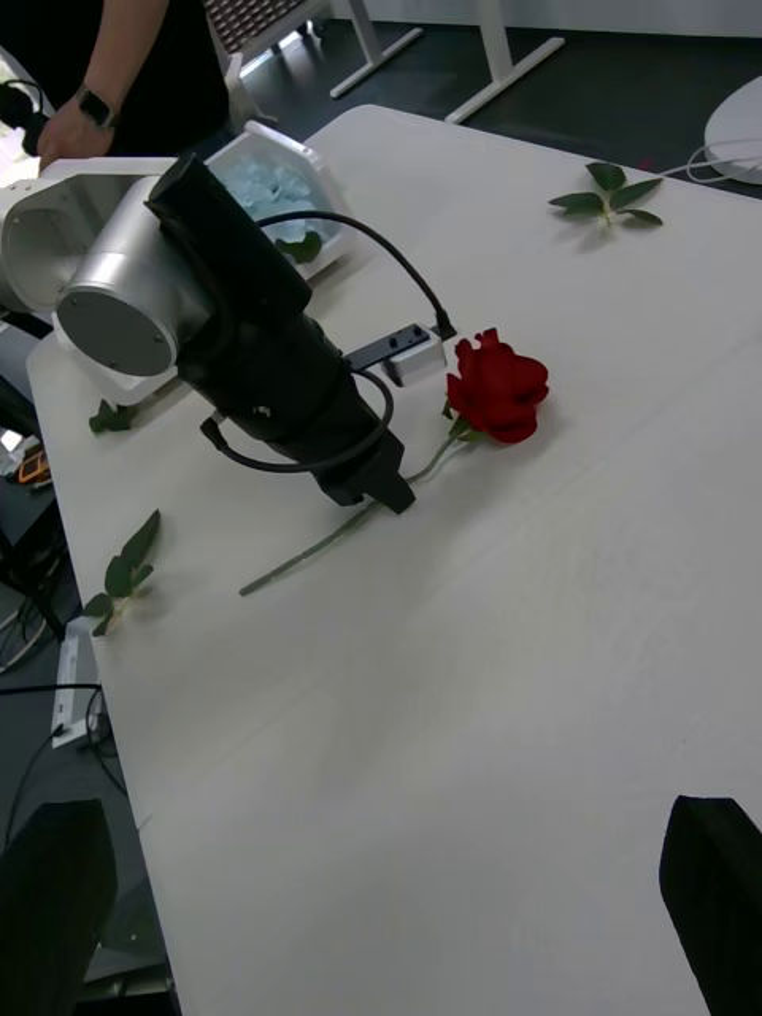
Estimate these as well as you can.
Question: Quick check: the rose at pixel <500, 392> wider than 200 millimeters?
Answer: No

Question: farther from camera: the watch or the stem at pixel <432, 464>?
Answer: watch

